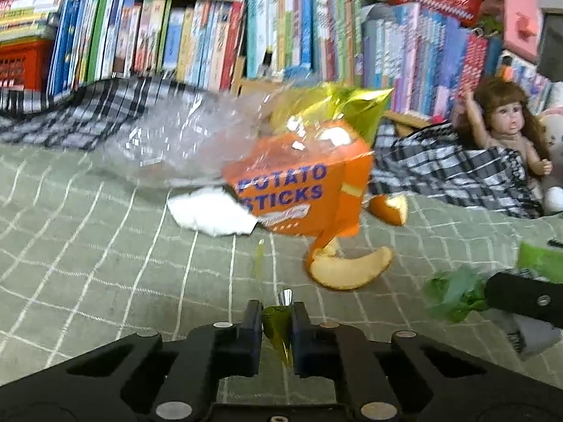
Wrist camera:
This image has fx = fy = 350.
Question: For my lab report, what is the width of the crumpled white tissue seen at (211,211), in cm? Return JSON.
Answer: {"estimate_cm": 3.8}

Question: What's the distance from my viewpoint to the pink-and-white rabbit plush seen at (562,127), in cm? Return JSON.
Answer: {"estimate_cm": 48.0}

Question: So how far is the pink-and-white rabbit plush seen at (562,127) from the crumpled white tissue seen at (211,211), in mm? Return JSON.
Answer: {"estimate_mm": 656}

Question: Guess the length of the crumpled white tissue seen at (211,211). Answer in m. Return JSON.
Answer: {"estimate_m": 0.060}

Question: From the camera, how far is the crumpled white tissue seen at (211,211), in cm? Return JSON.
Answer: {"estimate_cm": 25.5}

